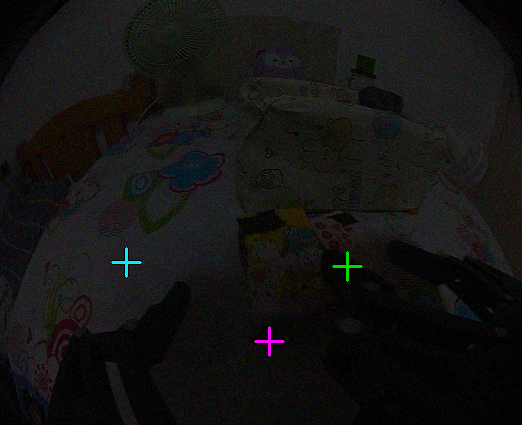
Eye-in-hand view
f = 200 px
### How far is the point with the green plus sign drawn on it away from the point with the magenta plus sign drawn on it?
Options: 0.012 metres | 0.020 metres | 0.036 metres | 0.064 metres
0.064 metres

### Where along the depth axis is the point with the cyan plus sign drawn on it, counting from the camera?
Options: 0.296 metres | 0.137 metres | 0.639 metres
0.137 metres

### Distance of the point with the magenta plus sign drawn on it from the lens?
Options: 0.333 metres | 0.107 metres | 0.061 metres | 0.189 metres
0.107 metres

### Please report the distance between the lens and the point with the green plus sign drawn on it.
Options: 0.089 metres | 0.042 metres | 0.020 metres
0.089 metres

